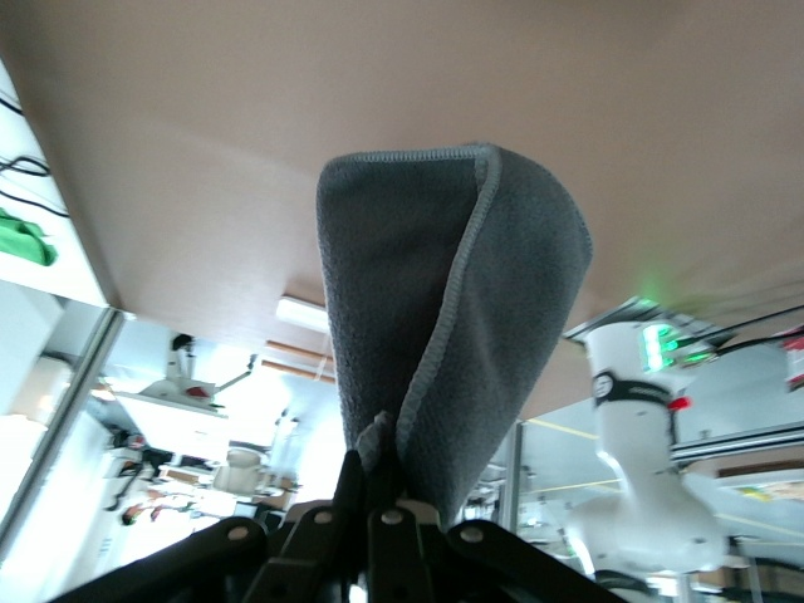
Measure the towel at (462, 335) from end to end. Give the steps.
Actual size: about 12.5 cm
Edges: (446, 148), (476, 481)
Apparent size = sqrt((476 - 446)^2 + (481 - 148)^2) = 334 px
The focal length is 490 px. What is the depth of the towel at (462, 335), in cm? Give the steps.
Depth = focal length * actual size / apparent size = 490 * 12.5 / 334 = 18.3 cm
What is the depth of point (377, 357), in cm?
17.0
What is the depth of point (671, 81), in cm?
46.1
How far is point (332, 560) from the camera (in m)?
0.101
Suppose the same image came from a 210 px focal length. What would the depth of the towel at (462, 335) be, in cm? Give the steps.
Depth = focal length * actual size / apparent size = 210 * 12.5 / 334 = 7.9 cm
